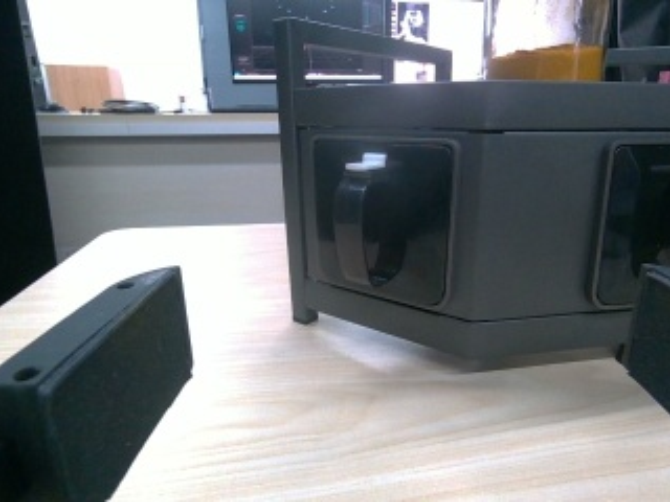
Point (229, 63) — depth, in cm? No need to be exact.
182cm.
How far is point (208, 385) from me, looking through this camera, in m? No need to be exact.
0.27m.
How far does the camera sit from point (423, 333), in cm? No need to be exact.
28cm.
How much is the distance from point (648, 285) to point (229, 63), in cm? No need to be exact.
194cm.
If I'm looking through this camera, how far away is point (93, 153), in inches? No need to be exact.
58in.
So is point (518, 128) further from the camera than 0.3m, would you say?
No.
